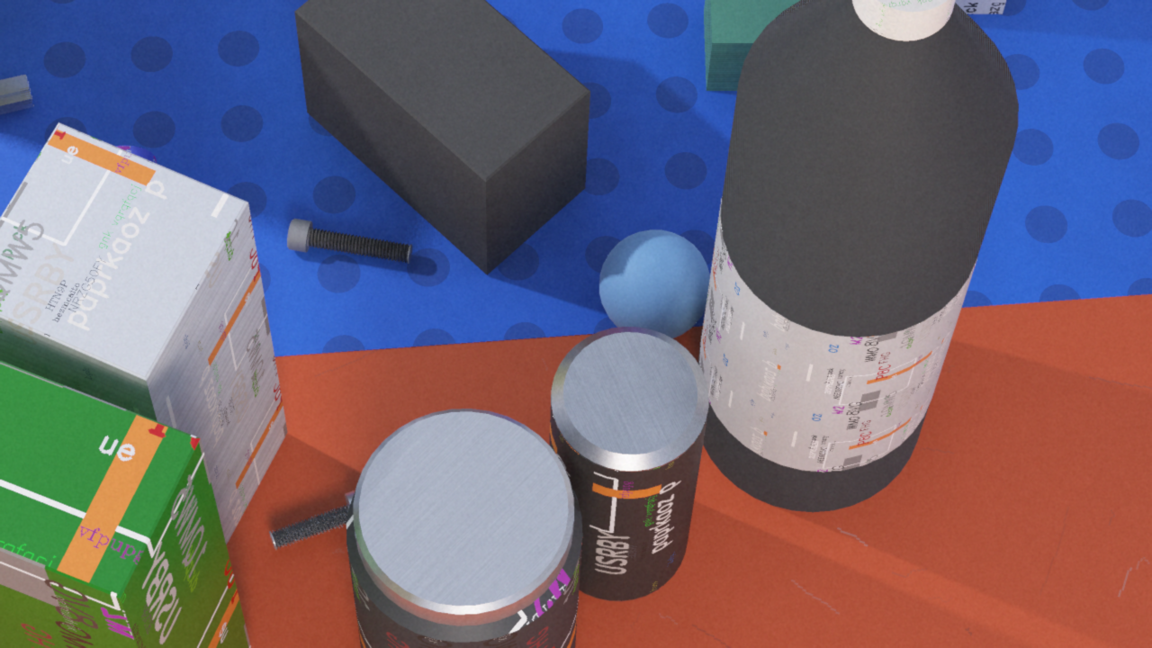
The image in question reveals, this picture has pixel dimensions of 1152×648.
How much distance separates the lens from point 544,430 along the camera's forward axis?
1.104 m

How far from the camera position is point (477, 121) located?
3.515 ft

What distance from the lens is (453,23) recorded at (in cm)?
108.9

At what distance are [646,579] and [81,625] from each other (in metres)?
0.233

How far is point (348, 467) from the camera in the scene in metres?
1.096

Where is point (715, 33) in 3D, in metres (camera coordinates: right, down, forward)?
(0.055, -0.114, 1.138)

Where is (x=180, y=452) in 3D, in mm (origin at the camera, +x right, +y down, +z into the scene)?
(-121, 39, 885)

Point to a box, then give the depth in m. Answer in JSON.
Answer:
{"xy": [449, 113], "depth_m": 1.073}

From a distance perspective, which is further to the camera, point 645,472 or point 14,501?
point 645,472

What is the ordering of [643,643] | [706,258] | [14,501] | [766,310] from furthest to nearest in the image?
[706,258] > [643,643] > [766,310] > [14,501]

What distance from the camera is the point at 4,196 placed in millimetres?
1142

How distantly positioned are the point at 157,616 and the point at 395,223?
268mm

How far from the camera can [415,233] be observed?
3.737ft

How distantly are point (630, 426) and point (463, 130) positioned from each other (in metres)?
0.164

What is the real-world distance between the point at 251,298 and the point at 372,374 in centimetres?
13.9

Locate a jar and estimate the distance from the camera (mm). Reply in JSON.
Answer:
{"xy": [464, 537], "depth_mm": 927}

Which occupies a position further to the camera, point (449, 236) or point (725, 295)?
point (449, 236)

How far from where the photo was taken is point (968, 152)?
87.6cm

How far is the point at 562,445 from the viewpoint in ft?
3.176
